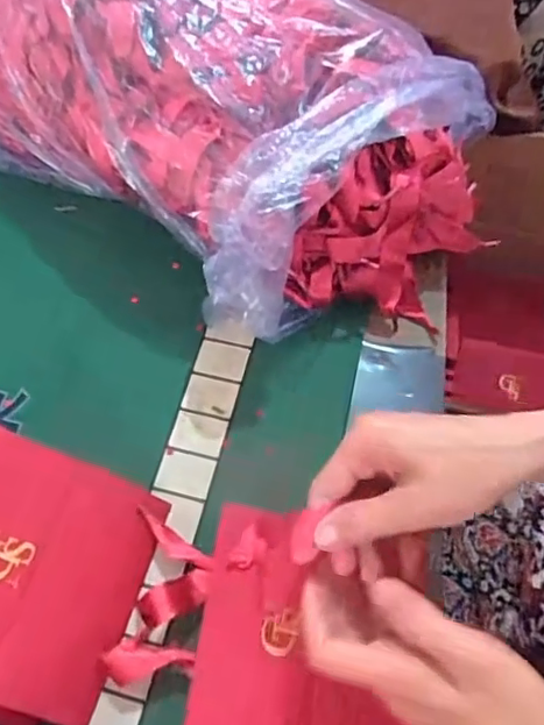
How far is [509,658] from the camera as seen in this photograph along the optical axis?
0.316 m

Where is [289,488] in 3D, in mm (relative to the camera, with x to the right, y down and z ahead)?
(12, 86, 480)

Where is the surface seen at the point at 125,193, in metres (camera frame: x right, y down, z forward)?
(-0.116, -0.135, 0.506)

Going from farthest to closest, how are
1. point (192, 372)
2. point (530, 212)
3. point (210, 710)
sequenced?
point (530, 212)
point (192, 372)
point (210, 710)

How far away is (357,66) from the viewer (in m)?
0.457

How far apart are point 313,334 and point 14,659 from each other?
0.972ft

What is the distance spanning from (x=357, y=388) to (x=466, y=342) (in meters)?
0.420

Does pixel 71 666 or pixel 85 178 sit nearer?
pixel 71 666

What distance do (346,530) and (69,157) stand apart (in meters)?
0.358

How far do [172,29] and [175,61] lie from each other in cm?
3.1

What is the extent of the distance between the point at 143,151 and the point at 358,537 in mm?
294

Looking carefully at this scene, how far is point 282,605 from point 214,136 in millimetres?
311

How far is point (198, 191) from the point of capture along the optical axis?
45.2cm

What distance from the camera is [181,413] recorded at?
0.503m

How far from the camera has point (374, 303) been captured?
1.744ft

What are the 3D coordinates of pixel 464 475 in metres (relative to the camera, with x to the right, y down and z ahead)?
(0.098, 0.056, 0.352)

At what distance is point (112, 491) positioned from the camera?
17.58 inches

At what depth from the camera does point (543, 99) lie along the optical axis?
34.07 inches

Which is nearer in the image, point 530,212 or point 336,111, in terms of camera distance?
point 336,111

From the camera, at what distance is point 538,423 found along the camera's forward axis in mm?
356

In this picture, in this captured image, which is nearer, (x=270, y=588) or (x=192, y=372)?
(x=270, y=588)

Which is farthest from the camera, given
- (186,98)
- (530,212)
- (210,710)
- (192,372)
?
(530,212)

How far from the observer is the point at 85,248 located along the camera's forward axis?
564 millimetres
